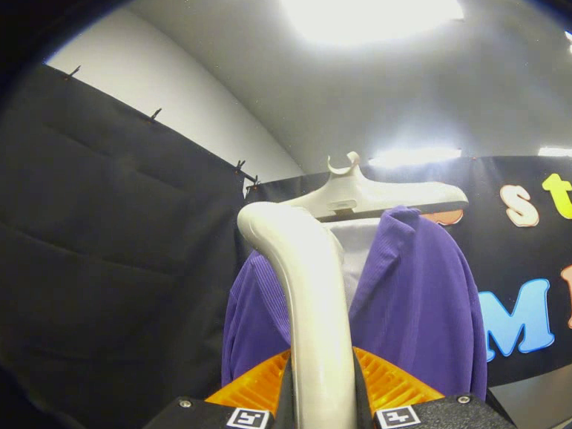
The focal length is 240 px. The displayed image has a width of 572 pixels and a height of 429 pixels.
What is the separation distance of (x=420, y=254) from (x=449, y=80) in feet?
7.496

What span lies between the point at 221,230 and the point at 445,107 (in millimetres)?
2382

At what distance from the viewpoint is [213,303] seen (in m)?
0.826

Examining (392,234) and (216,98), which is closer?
(392,234)

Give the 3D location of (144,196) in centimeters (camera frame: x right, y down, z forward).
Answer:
(-51.7, -9.1, 77.8)

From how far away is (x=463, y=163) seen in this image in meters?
0.895

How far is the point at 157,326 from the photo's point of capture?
2.117 ft

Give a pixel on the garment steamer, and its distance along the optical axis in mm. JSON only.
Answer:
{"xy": [314, 324], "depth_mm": 104}

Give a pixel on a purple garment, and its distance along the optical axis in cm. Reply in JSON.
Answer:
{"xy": [418, 301], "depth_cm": 22.6}

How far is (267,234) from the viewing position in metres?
0.144

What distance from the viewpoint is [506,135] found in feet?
5.875

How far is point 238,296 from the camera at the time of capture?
14.05 inches

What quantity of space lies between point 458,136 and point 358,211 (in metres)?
2.744

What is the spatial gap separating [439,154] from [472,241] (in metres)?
2.402

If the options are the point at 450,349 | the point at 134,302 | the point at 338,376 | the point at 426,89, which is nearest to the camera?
the point at 338,376

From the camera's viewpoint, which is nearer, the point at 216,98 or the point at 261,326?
the point at 261,326

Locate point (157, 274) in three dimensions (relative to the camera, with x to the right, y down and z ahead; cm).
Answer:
(-44.2, 21.2, 72.0)

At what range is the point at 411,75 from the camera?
1.590 metres

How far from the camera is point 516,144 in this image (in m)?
1.820

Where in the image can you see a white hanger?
[374,194]
